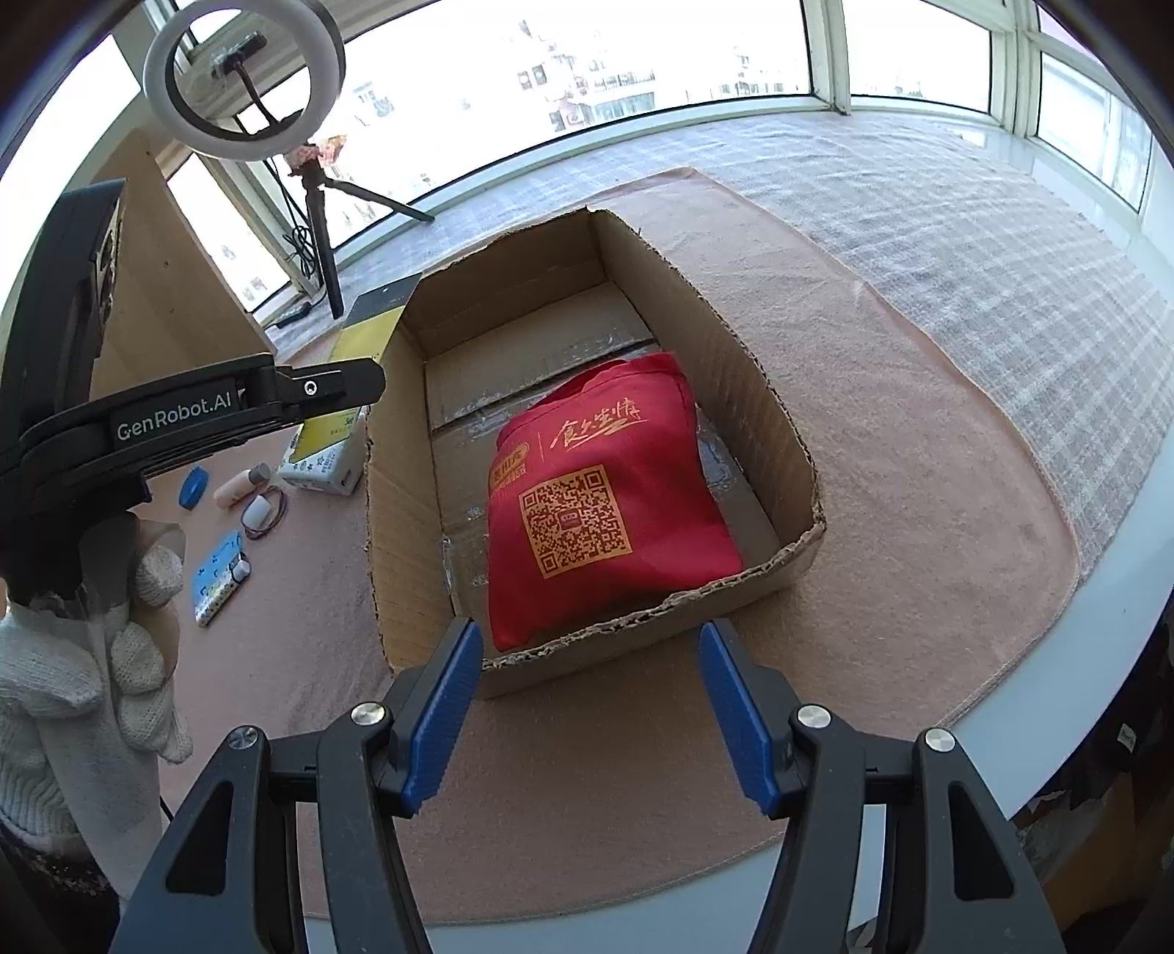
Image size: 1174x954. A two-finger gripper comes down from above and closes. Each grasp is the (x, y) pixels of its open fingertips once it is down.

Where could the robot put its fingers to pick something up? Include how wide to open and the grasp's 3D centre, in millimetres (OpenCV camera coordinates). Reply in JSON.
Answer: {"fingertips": [[244, 549], [272, 484]], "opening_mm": 60, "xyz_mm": [-277, 6, 305]}

